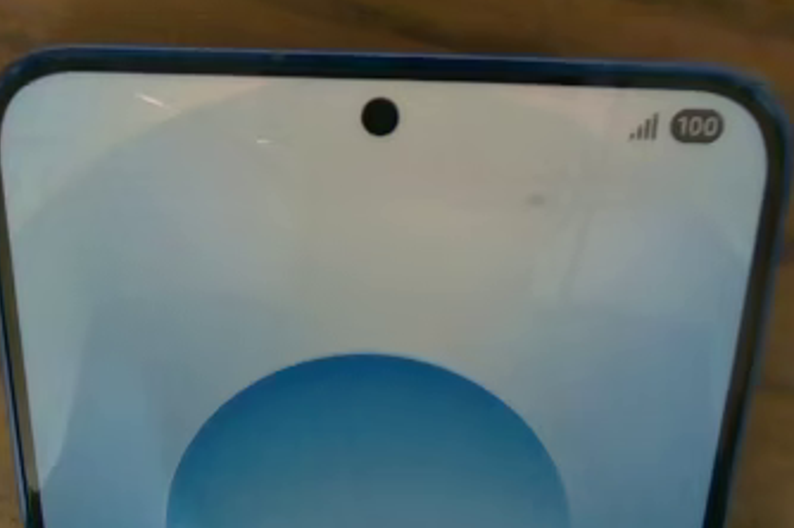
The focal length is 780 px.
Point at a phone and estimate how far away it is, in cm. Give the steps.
Pixel: (372, 341)
Endpoints: (10, 417), (745, 417)
Size in pixels = 745 - 10 = 735 px
Actual size ~ 8.1 cm
Depth = focal length * actual size / size in pixels = 780 * 8.1 / 735 = 8.6 cm
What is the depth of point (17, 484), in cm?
8.9
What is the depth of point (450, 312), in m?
0.08
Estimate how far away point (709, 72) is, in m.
0.08
